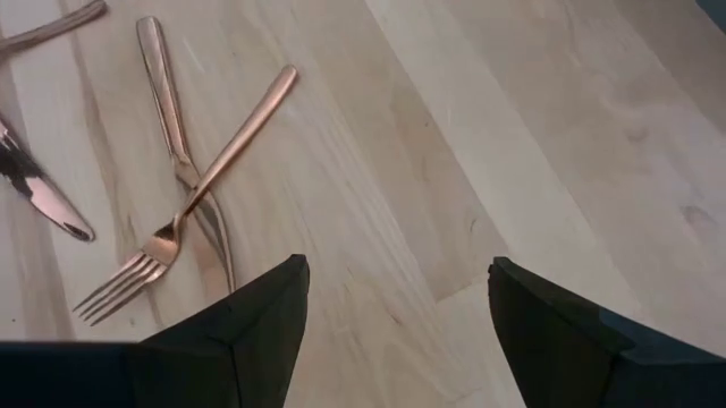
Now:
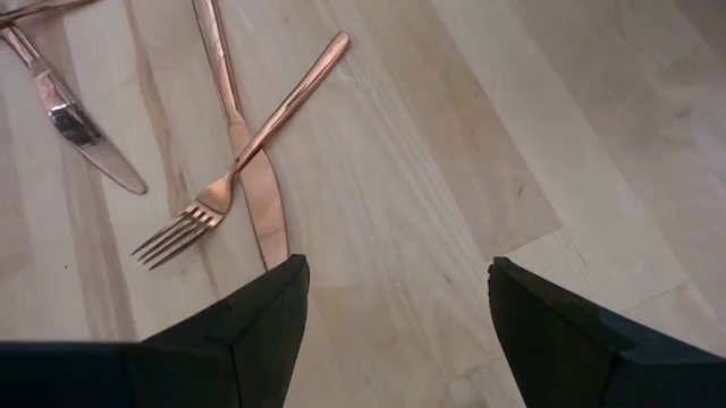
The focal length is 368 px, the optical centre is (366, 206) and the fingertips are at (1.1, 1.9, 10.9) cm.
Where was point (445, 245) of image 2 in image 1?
[394, 284]
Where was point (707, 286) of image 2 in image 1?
[658, 312]
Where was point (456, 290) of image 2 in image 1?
[406, 331]
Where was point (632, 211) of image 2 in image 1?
[586, 242]
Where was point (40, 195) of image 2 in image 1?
out of view
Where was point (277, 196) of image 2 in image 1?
[226, 239]
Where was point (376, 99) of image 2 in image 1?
[324, 133]
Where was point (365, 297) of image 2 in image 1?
[315, 342]
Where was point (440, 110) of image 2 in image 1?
[389, 142]
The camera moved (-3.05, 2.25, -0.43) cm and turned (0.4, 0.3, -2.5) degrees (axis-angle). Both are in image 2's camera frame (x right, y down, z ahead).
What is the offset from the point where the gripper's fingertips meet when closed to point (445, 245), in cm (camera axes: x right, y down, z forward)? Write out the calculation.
In image 1: (394, 284)
Lens distortion: small
Without the rotation = (394, 284) rotated by (-0.4, -0.3, 2.5) degrees = (389, 288)
Parallax in x = 389 - 445 = -56 px
Pixels from centre = 389 - 366 = 23 px
Depth = (focal length * move right - pixels from centre * move ahead) / parallax = (368 * (-3.05) - 23 * (-0.43)) / (-56) = (-1122.4 - (-9.89)) / (-56) = -1112.51 / (-56) = 19.9 cm
Right of the camera = (x - centre x) * depth / focal length = (445 - 366) * 19.9 / 368 = 4.3 cm
Down from the camera = (y - centre y) * depth / focal length = (245 - 206) * 19.9 / 368 = 2.1 cm
Offset = (right, down, depth) - fingertips = (4.3, 2.1, 19.9) - (1.1, 1.9, 10.9) = (3.2, 0.2, 9.0) cm
If I closed now, would that point be between the fingertips? no
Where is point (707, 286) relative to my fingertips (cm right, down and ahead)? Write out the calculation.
In image 1: (658, 312)
Lens distortion: small
Without the rotation = (658, 312) rotated by (-0.4, -0.3, 2.5) degrees = (651, 327)
Parallax in x = 651 - 707 = -56 px
Pixels from centre = 651 - 366 = 285 px
Depth = (focal length * move right - pixels from centre * move ahead) / parallax = (368 * (-3.05) - 285 * (-0.43)) / (-56) = (-1122.4 - (-122.55)) / (-56) = -999.85 / (-56) = 17.9 cm
Right of the camera ≈ 16.8 cm
Down from the camera ≈ 3.9 cm
Offset = (right, down, depth) - fingertips = (16.8, 3.9, 17.9) - (1.1, 1.9, 10.9) = (15.7, 2.0, 7.0) cm
If I closed now, would that point be between the fingertips? no
